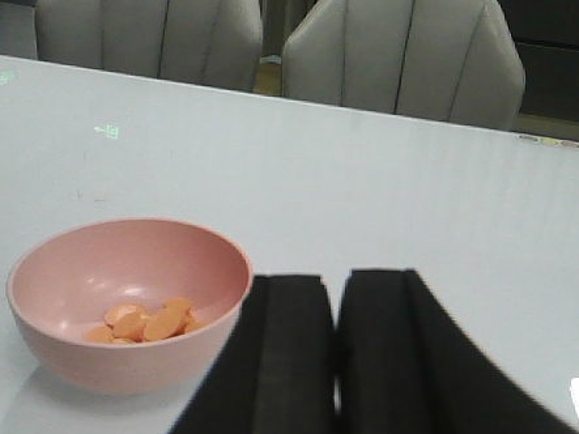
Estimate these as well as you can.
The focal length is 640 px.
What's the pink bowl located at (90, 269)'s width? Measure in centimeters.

12.9 centimeters.

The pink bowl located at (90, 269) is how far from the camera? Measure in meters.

0.410 meters.

